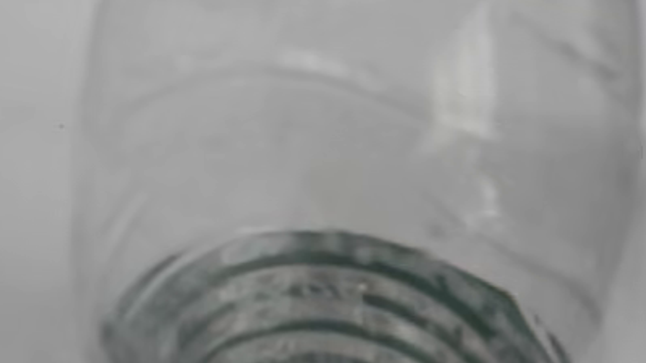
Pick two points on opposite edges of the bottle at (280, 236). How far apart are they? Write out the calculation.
True size: about 18.2 cm
Opposite edges: (75, 236), (627, 236)
Size in pixels = 627 - 75 = 552 px
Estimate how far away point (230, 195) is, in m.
0.275
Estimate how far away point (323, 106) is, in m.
0.329
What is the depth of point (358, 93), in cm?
34.1
